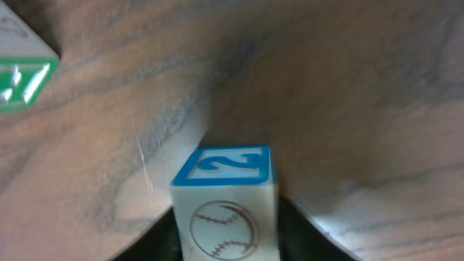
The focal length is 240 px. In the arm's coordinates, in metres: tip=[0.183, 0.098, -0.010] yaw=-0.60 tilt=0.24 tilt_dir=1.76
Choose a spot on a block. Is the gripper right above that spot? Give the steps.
Block: at (225, 189)
Spot straight below the gripper: (229, 215)
Gap right in the picture ≈ 0.003 m
Gap up in the picture ≈ 0.024 m
Picture right, in the arm's axes = (cos(yaw), sin(yaw)) = (cos(-0.60), sin(-0.60)) = (0.825, -0.565)
Picture up, in the arm's axes = (-sin(yaw), cos(yaw)) = (0.565, 0.825)
Move = gap right × picture right + gap up × picture up = 0.003 × (0.825, -0.565) + 0.024 × (0.565, 0.825) = (0.016, 0.018) m
New position = tip + move = (0.183, 0.098) + (0.016, 0.018) = (0.199, 0.116) m
Length of the move = √(0.016² + 0.018²) = 0.024 m
Lined up (within 0.02 m)? 0.024 ≥ 0.02, so no
